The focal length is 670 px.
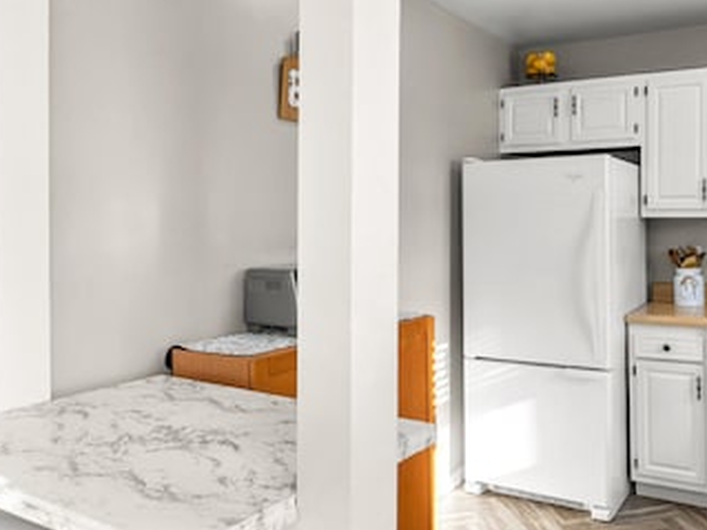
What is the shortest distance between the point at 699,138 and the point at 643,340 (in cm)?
106

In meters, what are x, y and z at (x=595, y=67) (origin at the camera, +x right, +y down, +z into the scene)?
(1.43, -1.17, 3.73)

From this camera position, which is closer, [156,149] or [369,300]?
[369,300]

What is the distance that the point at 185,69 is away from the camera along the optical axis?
7.10 ft

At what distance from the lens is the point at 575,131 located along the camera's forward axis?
11.3 feet

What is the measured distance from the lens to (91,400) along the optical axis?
1.82m

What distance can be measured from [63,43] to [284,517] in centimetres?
140

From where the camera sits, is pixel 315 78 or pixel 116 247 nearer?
pixel 315 78

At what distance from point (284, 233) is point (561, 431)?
5.39ft

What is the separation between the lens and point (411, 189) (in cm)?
309

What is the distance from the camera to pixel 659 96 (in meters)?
3.20

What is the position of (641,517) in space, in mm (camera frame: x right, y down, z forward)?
(1354, 1184, 3027)

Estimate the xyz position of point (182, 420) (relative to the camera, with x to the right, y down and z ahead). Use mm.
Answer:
(-361, 336, 1580)

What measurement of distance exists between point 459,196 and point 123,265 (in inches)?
76.0

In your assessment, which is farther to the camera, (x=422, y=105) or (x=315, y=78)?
(x=422, y=105)

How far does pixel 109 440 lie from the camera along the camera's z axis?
58.3 inches

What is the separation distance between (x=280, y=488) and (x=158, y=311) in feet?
3.59

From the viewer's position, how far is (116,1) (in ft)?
6.47

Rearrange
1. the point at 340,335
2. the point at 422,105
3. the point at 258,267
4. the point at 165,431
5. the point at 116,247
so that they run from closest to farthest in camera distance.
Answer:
1. the point at 340,335
2. the point at 165,431
3. the point at 116,247
4. the point at 258,267
5. the point at 422,105

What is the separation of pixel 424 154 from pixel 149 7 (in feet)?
4.82

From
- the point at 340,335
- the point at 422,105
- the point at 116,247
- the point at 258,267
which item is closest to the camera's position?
the point at 340,335

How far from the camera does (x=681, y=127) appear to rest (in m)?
3.15

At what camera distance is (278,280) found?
2.24 m
